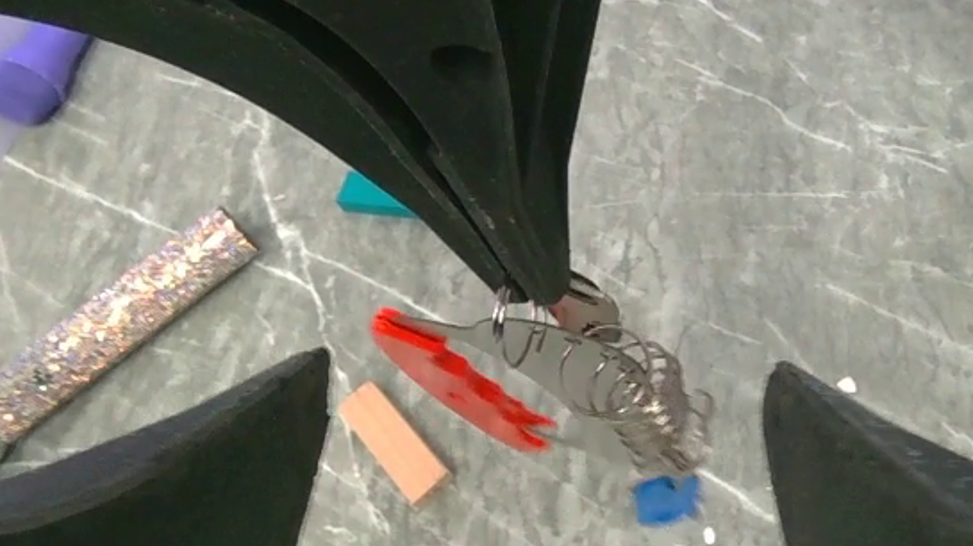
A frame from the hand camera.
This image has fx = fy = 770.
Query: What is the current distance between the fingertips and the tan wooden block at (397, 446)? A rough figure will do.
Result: 11 inches
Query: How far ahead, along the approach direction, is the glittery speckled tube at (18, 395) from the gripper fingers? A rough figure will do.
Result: 6 inches
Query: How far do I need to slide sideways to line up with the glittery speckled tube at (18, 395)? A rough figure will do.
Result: 13 inches left
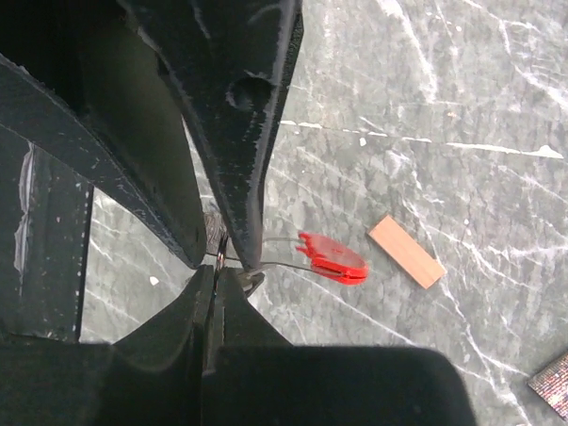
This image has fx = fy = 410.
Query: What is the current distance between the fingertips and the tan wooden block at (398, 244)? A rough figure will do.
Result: 11 inches
